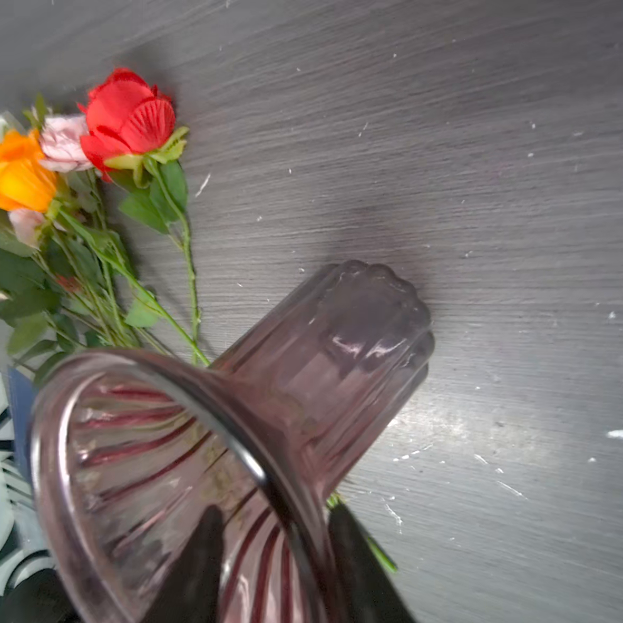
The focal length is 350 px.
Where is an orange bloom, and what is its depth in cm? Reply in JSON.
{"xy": [21, 183], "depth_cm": 31.1}
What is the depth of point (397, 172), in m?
0.238
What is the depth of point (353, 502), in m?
0.309
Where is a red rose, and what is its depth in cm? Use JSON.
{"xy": [129, 113], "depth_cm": 27.4}
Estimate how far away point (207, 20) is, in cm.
27.5
